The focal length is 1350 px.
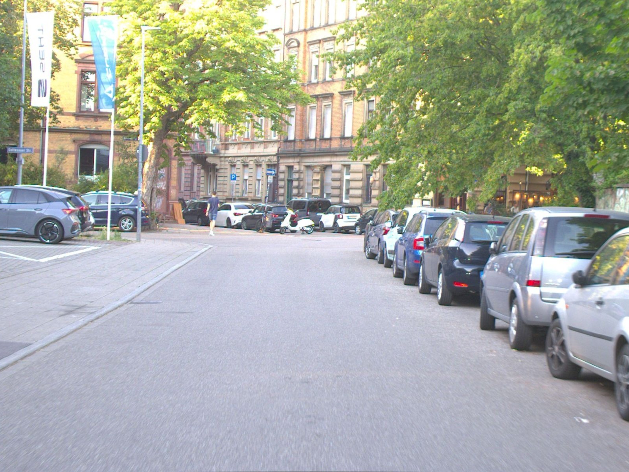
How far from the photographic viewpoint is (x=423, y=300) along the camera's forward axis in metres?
22.6

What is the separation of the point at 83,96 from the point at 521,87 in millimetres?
41307

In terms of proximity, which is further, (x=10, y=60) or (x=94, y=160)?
(x=94, y=160)

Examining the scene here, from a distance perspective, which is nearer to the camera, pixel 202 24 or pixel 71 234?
pixel 71 234

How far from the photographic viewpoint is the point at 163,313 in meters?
18.5

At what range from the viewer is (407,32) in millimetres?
32019

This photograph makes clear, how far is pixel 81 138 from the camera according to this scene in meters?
68.2

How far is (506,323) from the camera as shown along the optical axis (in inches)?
685

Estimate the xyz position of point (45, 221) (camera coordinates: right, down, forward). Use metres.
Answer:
(-7.54, -0.40, 37.74)

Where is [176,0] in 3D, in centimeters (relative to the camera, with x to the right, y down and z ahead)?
(-569, -964, 5545)

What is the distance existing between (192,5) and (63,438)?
52587 millimetres

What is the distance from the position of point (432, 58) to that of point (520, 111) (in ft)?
11.8

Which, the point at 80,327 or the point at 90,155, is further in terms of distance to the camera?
the point at 90,155

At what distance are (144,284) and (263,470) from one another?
1674cm

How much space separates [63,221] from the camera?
124 ft

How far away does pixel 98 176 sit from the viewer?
6211 cm

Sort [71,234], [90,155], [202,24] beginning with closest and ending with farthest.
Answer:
1. [71,234]
2. [202,24]
3. [90,155]

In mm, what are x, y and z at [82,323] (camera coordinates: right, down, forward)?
(-2853, 1068, 16520)

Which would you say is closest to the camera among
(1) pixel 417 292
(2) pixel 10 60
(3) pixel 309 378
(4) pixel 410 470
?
(4) pixel 410 470

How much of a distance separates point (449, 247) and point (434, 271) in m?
2.30

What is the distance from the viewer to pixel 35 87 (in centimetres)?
4743

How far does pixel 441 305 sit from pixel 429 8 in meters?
13.5

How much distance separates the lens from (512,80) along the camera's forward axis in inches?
1287
